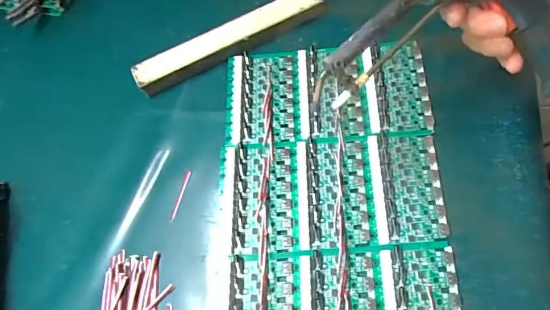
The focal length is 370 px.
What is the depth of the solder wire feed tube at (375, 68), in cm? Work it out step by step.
Endpoints: (440, 3), (333, 110)
Physical size ≈ 10.1 cm
Size in pixels = √((440 − 333)² + (110 − 3)²) = 151 px
Depth = focal length × physical size / size in pixels = 370 × 10.1 / 151 = 24.7 cm
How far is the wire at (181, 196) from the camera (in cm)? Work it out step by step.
Endpoints: (189, 170), (171, 221)
Physical size ≈ 4.8 cm
Size in pixels = √((189 − 171)² + (221 − 170)²) = 54 px
Depth = focal length × physical size / size in pixels = 370 × 4.8 / 54 = 32.9 cm
